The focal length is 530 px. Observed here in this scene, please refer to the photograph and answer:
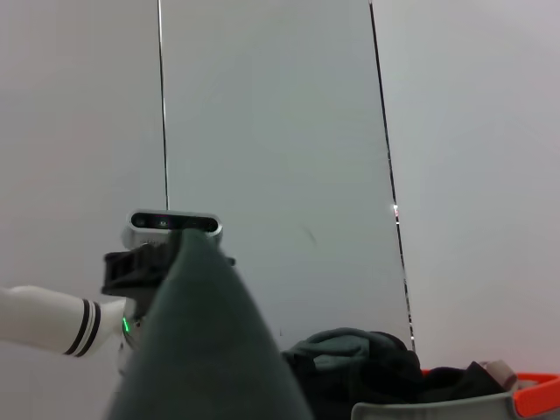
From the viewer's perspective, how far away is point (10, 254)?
0.74 m

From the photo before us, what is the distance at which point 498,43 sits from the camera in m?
0.71

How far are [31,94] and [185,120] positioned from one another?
225mm

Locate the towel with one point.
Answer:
[206, 351]

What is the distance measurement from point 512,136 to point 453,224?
0.531ft

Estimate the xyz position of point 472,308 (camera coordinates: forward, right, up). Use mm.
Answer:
(750, 262, -136)

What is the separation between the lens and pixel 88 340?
1.600ft

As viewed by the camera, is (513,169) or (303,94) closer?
(513,169)

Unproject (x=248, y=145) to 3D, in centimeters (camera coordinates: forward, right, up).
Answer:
(87.6, -6.2, 10.9)

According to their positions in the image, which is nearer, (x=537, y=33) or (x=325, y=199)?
(x=537, y=33)

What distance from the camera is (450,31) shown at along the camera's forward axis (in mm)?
804

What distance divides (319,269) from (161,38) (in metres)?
0.46

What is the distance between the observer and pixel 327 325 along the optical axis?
2.757 ft

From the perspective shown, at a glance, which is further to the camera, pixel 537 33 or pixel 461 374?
pixel 537 33

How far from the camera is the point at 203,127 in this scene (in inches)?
33.91

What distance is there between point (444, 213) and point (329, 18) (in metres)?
0.44

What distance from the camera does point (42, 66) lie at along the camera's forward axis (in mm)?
807

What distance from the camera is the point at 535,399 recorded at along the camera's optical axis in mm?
502

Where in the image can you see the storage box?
(437,409)
